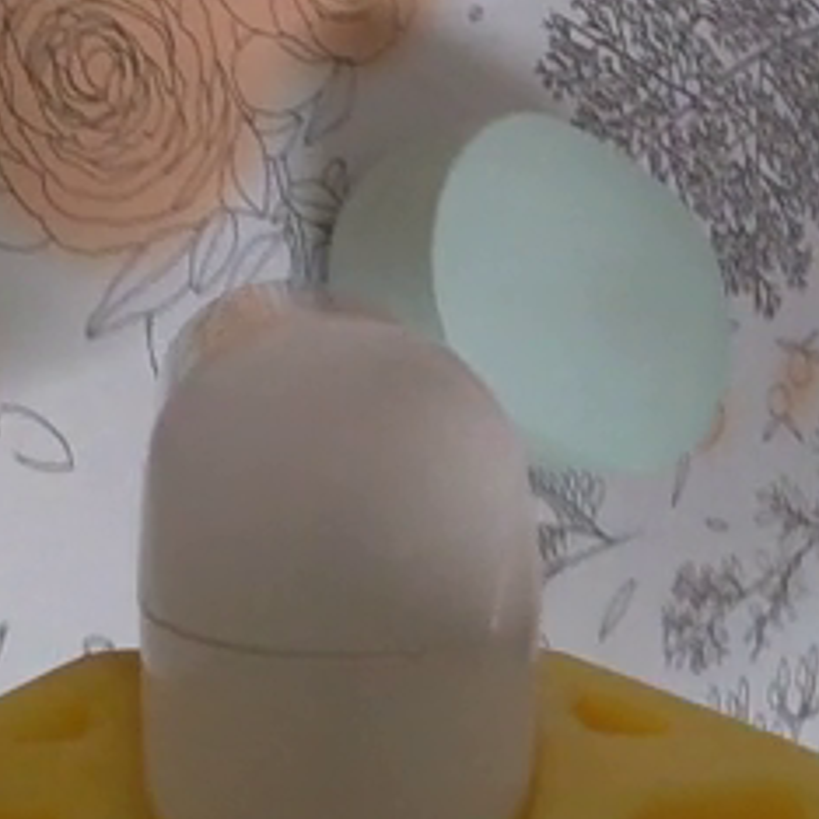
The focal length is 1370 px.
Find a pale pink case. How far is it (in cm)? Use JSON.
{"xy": [334, 617], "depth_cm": 6.3}
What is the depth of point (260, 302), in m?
0.171
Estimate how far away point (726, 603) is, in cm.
22.6
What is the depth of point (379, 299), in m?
0.168
